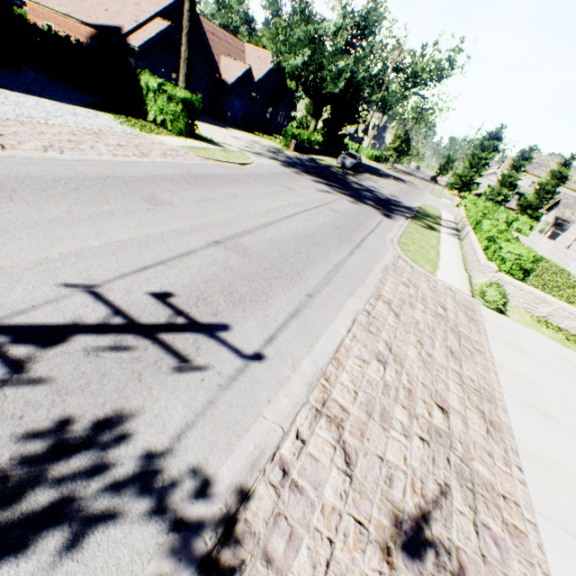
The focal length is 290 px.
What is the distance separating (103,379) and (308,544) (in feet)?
9.11

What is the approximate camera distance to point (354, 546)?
110 inches

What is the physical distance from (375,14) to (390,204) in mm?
22354

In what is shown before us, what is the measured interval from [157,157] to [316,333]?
1019cm

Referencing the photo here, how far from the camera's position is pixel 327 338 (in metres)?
5.39

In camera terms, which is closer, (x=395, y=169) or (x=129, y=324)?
(x=129, y=324)

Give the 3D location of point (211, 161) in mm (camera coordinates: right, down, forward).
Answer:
(-3665, -6023, 13719)

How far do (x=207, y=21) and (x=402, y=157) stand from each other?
50.4 meters

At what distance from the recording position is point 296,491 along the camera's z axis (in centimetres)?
303

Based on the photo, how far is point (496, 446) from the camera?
4566 millimetres

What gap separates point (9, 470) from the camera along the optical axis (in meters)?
2.45

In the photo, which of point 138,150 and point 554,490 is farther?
point 138,150

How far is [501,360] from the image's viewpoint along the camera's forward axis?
23.0 ft

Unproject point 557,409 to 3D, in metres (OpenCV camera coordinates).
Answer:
(5.64, 2.55, 6.02)

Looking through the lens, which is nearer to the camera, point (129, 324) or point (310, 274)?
point (129, 324)

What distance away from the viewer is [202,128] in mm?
21250

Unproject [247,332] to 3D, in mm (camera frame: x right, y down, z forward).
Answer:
(-670, 745, 4816)

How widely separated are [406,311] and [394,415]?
11.7ft

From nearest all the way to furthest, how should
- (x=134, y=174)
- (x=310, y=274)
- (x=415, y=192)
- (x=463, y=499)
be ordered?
(x=463, y=499) < (x=310, y=274) < (x=134, y=174) < (x=415, y=192)

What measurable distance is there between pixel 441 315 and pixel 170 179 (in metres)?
9.49

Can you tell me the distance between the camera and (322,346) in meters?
5.18

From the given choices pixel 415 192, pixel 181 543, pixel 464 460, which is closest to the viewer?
pixel 181 543

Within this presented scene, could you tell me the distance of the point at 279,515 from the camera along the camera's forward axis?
2.81m
